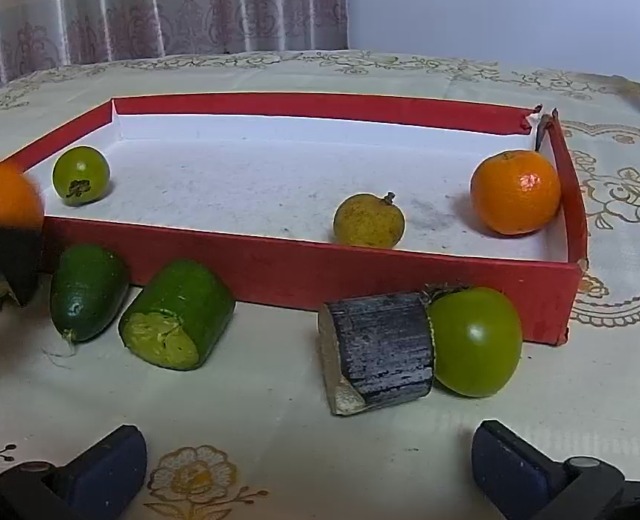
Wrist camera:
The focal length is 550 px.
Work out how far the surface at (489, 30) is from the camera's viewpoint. 1130 mm
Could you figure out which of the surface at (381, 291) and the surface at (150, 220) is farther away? the surface at (150, 220)
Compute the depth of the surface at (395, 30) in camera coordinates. 1296 mm
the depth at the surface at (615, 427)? 160 mm
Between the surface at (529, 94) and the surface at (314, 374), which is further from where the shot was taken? the surface at (529, 94)
